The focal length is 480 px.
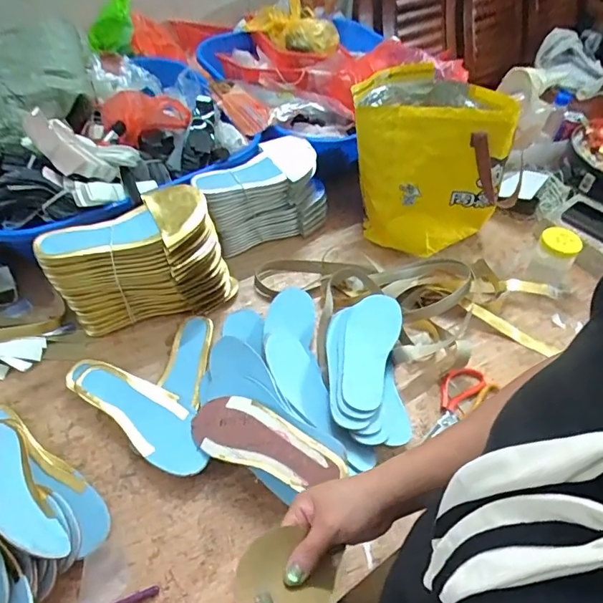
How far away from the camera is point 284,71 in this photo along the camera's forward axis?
1.161 meters

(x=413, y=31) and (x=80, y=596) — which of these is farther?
(x=413, y=31)

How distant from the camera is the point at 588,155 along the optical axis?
3.673 feet

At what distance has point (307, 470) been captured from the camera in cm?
60.9

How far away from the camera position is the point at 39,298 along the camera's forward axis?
89.3 cm

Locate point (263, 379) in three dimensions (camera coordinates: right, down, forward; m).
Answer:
(-0.056, 0.116, 0.721)

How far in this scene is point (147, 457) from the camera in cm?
68.2

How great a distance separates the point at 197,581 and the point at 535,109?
123.8 centimetres

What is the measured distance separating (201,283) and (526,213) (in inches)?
29.86

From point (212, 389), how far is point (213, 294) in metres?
0.191

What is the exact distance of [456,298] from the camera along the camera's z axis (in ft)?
2.844

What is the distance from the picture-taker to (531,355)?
844mm

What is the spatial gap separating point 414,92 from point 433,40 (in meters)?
1.195

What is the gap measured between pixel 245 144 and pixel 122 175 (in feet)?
0.815

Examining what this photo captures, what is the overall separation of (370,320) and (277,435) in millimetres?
290

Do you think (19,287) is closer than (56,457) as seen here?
No

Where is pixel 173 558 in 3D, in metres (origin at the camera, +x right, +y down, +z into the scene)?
(-0.163, 0.328, 0.616)

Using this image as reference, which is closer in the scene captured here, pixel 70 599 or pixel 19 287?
pixel 70 599

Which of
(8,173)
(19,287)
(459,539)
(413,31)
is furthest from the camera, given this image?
(413,31)

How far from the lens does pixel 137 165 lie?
2.953 feet

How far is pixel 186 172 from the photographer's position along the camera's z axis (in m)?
0.912

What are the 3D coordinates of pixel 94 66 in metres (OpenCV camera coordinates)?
(-0.469, -0.530, 1.090)

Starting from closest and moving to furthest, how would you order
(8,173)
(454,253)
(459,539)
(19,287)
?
1. (459,539)
2. (8,173)
3. (19,287)
4. (454,253)
